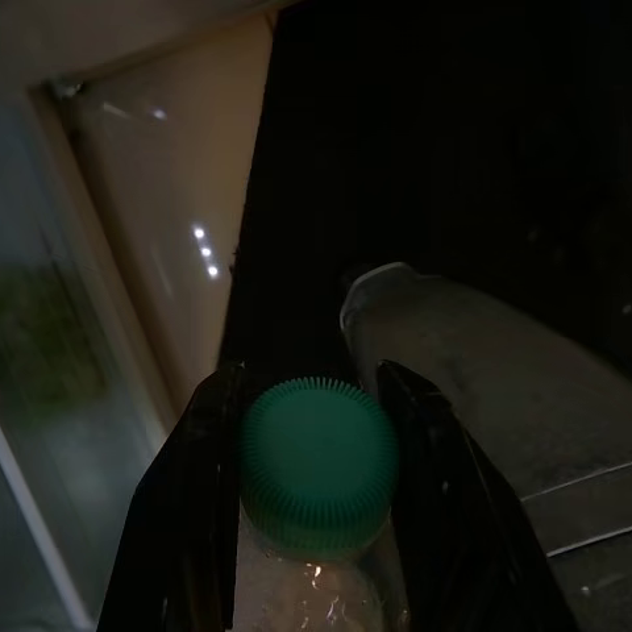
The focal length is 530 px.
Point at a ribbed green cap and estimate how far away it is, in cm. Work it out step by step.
Position in the image: (317, 440)
Edge pixels: (319, 378), (319, 557)
Span in the image = 557 - 378 = 179 px
Physical span ~ 3.0 cm
Depth = focal length * physical span / span in the image = 530 * 3.0 / 179 = 8.9 cm
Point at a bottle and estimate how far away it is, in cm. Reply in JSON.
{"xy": [317, 553], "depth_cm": 8.4}
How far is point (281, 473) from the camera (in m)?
0.086
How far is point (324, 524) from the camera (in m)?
0.082
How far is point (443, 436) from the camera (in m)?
0.079
